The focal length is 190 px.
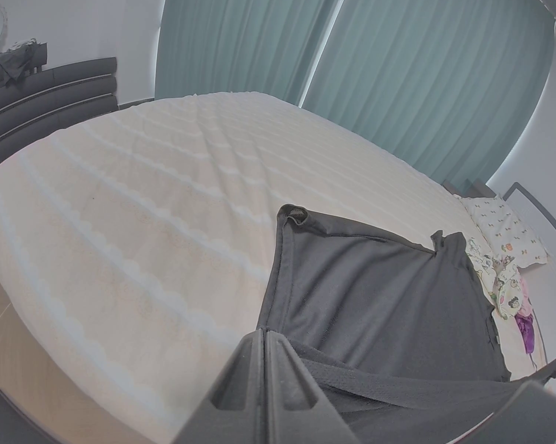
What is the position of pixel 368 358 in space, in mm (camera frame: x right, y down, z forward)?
(96, 137, 159)

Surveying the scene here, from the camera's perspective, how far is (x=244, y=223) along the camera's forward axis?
25.2 cm

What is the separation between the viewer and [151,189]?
238mm

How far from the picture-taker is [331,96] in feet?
4.446

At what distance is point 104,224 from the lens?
0.171m

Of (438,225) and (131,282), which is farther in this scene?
(438,225)

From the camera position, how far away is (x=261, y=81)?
1.419m

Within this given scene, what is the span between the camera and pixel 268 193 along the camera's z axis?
313 mm

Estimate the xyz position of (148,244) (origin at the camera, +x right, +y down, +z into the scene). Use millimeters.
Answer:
(-139, 23, 178)

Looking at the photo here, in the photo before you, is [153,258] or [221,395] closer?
[221,395]

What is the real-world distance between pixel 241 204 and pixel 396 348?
0.278m

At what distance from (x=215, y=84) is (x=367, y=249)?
76.52 inches

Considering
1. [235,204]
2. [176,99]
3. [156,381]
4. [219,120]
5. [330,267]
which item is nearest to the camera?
[156,381]

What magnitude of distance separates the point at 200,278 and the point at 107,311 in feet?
0.306

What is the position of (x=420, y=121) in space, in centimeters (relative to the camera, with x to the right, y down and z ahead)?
(113.2, -80.5, 123.5)

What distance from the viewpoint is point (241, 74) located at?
1.421 m

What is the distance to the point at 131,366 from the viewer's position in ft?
0.321

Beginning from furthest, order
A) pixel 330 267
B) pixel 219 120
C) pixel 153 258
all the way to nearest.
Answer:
pixel 219 120, pixel 330 267, pixel 153 258

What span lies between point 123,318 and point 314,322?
178 mm

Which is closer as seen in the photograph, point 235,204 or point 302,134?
point 235,204

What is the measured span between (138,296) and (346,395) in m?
0.203

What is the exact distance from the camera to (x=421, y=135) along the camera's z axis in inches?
50.96

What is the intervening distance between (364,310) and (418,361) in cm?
10.2
